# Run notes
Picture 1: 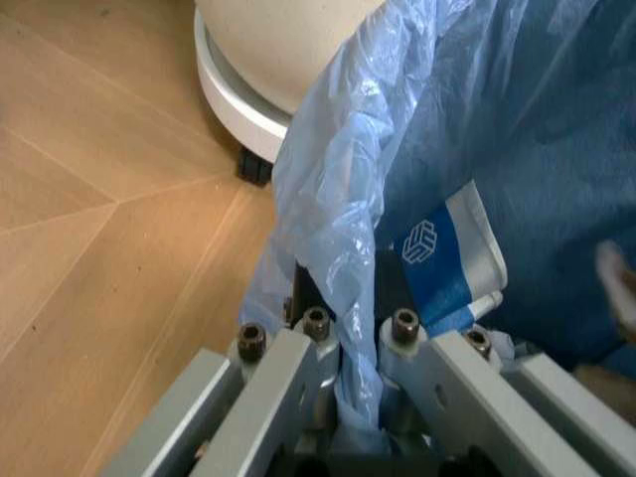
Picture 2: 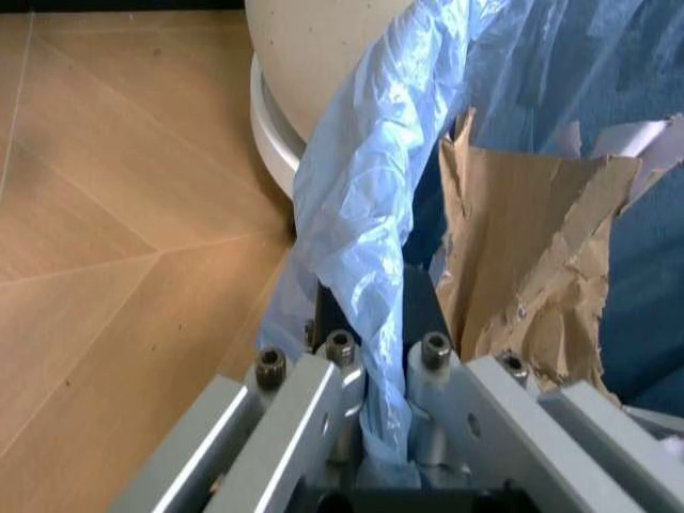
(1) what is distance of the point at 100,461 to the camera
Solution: 35.3 cm.
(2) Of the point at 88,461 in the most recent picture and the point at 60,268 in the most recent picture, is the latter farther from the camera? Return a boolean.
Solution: True
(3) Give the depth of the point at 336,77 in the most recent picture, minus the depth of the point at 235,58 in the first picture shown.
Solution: -5.9 cm.
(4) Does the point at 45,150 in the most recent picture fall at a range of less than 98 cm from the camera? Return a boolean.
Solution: True
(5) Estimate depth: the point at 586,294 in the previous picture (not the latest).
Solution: 19.4 cm.
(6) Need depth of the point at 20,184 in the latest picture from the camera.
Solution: 46.4 cm.
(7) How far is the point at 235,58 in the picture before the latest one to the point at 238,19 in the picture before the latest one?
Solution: 5.1 cm.
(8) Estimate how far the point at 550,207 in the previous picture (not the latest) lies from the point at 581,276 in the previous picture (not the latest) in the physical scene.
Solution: 3.8 cm.
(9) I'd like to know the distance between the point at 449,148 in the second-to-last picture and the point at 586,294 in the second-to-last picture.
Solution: 10.7 cm.
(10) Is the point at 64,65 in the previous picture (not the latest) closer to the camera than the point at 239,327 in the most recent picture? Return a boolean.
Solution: False
